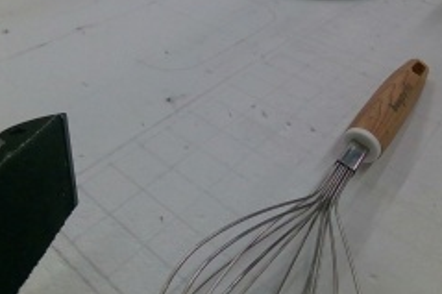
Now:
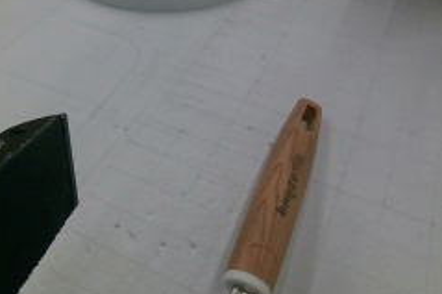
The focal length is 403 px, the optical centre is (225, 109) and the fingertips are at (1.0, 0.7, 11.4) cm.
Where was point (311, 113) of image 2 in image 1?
[420, 69]
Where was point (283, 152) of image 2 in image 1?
[397, 79]
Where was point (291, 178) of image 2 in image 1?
[402, 93]
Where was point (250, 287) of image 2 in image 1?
[366, 141]
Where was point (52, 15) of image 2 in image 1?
out of view
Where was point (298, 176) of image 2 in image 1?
[408, 95]
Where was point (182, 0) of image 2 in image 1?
out of view
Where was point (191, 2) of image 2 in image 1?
out of view
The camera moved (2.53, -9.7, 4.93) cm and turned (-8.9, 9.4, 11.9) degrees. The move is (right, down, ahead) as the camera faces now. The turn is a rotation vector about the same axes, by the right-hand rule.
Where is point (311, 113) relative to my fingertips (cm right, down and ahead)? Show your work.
Same point in image 1: (420, 69)
Lens distortion: small
Without the rotation = (420, 69) rotated by (8.9, -9.4, -11.9) degrees = (331, -23)
Disparity in y = -23 - 113 = -136 px
Pixels from centre = -23 - 109 = -132 px
Depth = (focal length * move down - pixels from centre * move ahead) / disparity = (403 * (-9.7) - (-132) * 4.93) / (-136) = (-3909.1 - (-650.76)) / (-136) = -3258.34 / (-136) = 24.0 cm
Right of the camera = (x - centre x) * depth / focal length = (311 - 225) * 24.0 / 403 = 5.1 cm
Down from the camera = (y - centre y) * depth / focal length = (113 - 109) * 24.0 / 403 = 0.2 cm
From the fingertips = (right, down, depth) - fingertips = (5.1, 0.2, 24.0) - (1.0, 0.7, 11.4) = (4.1, -0.5, 12.6) cm
Is that point where the fingertips would close? no
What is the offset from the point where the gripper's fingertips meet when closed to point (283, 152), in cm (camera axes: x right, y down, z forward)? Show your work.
Same point in image 1: (397, 79)
Lens distortion: small
Without the rotation = (397, 79) rotated by (8.9, -9.4, -11.9) degrees = (312, -9)
Disparity in y = -9 - 152 = -161 px
Pixels from centre = -9 - 109 = -118 px
Depth = (focal length * move down - pixels from centre * move ahead) / disparity = (403 * (-9.7) - (-118) * 4.93) / (-161) = (-3909.1 - (-581.74)) / (-161) = -3327.36 / (-161) = 20.7 cm
Right of the camera = (x - centre x) * depth / focal length = (283 - 225) * 20.7 / 403 = 3.0 cm
Down from the camera = (y - centre y) * depth / focal length = (152 - 109) * 20.7 / 403 = 2.2 cm
From the fingertips = (right, down, depth) - fingertips = (3.0, 2.2, 20.7) - (1.0, 0.7, 11.4) = (2.0, 1.5, 9.3) cm
Is that point where the fingertips would close? no
